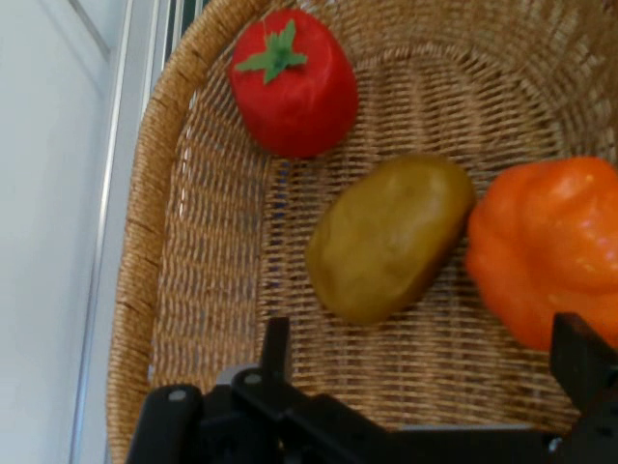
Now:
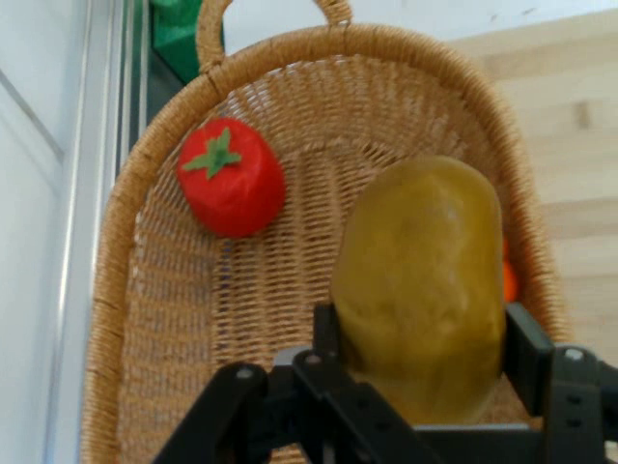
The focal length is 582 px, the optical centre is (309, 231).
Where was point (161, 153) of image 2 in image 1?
[212, 50]
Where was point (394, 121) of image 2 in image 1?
[502, 26]
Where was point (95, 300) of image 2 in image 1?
[128, 220]
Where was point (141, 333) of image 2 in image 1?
[181, 262]
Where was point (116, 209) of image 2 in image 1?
[157, 113]
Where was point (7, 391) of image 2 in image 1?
[39, 309]
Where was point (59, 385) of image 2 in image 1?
[95, 307]
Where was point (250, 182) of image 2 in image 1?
[317, 91]
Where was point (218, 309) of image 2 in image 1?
[270, 242]
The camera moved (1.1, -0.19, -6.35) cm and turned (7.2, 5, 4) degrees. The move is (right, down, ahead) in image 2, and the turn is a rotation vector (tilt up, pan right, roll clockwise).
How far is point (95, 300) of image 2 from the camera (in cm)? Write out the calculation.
Match in image 1: (128, 220)
Lens distortion: small
With the camera's turn undone = (128, 220) rotated by (-7.2, -5, -4) degrees = (71, 309)
Parallax in x = 71 - 95 = -24 px
Pixels from centre = 71 - 309 = -238 px
Depth = (focal length · move right - pixels from centre · move ahead) / parallax = (582 · 1.1 - (-238) · (-6.35)) / (-24) = (640.2 - 1511.3) / (-24) = -871.1 / (-24) = 36.3 cm
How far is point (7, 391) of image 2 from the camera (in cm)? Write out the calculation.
Match in image 1: (39, 309)
Lens distortion: small
With the camera's turn undone = (39, 309) rotated by (-7.2, -5, -4) degrees = (-25, 413)
Parallax in x = -25 - 7 = -32 px
Pixels from centre = -25 - 309 = -334 px
Depth = (focal length · move right - pixels from centre · move ahead) / parallax = (582 · 1.1 - (-334) · (-6.35)) / (-32) = (640.2 - 2120.9) / (-32) = -1480.7 / (-32) = 46.3 cm
